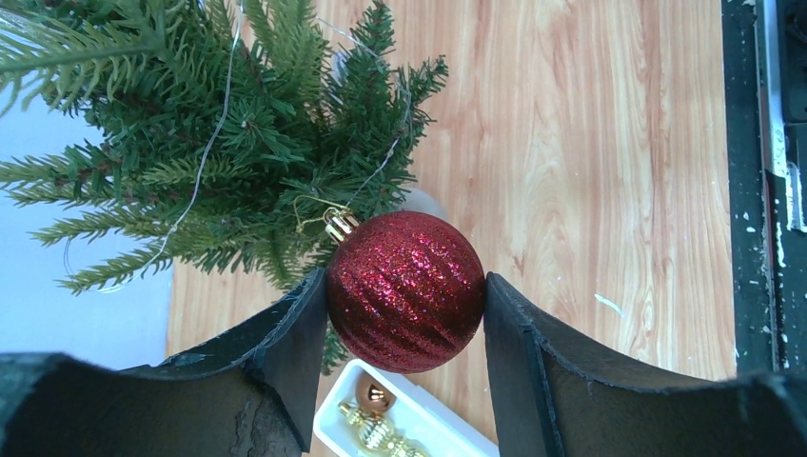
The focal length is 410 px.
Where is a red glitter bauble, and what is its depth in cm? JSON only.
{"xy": [404, 273], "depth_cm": 13.0}
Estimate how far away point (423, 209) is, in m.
0.451
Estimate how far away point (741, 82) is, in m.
0.420
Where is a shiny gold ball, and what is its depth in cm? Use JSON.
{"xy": [374, 397], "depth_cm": 45.0}
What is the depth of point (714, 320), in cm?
39.9
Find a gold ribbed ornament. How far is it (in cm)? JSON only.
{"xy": [379, 438], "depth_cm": 45.1}
